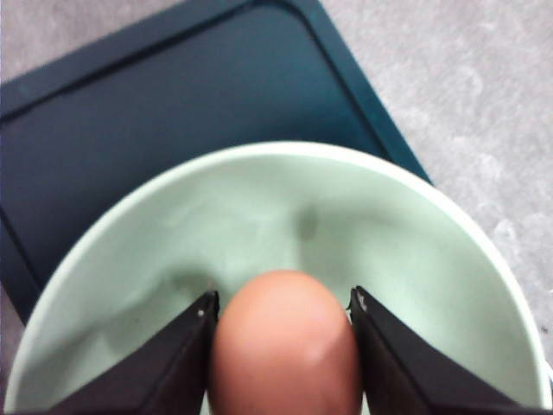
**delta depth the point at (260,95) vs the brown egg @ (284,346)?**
0.069 m

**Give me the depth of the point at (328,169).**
0.110 m

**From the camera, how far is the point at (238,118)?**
0.165 m

